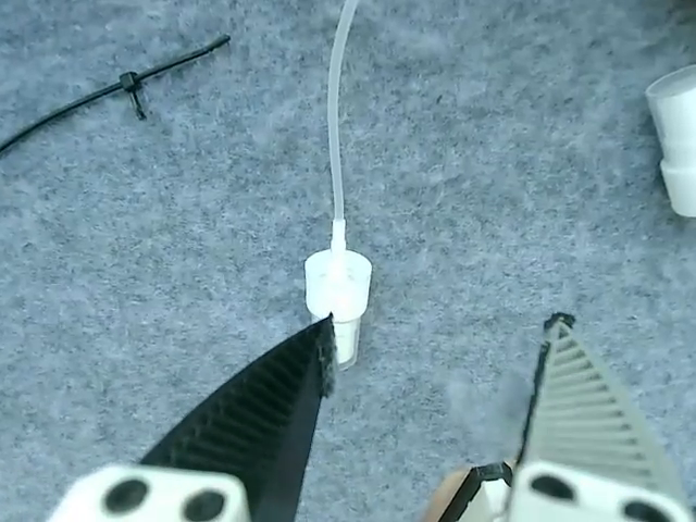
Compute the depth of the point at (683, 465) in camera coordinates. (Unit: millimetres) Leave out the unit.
225
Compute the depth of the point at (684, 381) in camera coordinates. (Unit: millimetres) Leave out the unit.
202
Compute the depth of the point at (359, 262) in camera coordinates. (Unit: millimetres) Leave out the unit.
170
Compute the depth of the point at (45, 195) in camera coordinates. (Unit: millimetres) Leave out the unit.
170
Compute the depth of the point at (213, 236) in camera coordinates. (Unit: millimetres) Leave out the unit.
176
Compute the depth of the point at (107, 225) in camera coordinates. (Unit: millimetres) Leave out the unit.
175
